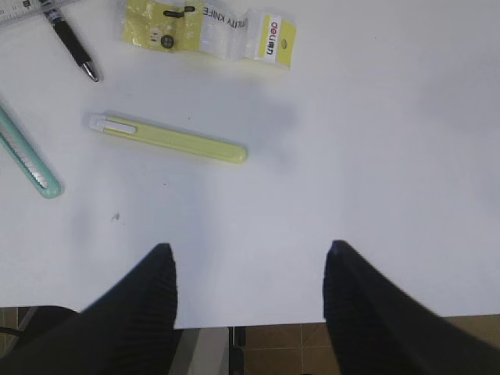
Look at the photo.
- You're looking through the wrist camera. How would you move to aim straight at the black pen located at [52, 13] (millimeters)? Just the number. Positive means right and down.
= -153, -61
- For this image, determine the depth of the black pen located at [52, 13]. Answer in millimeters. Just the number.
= 312
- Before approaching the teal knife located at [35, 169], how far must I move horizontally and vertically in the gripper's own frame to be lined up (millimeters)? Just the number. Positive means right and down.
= -170, 56
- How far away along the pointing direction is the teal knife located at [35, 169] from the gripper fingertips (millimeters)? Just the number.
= 194
